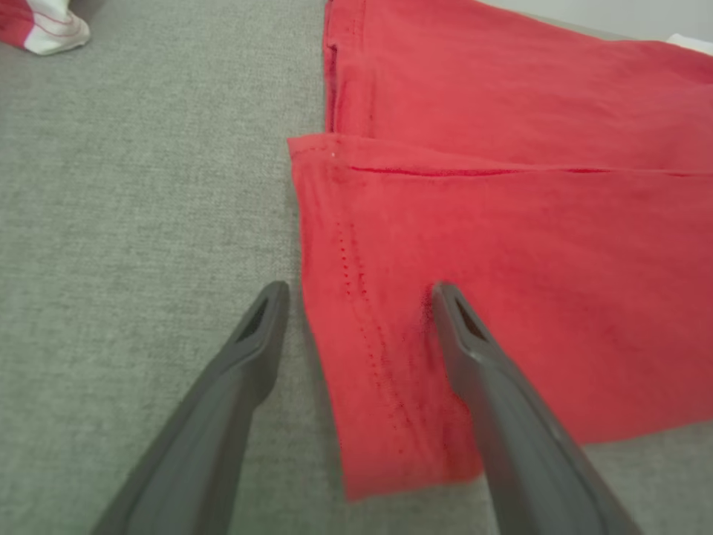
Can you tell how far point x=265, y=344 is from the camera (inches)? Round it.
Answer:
Maybe 3 in.
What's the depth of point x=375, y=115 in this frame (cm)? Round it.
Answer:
Roughly 15 cm.
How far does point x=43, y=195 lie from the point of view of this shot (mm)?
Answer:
Somewhere near 105 mm.
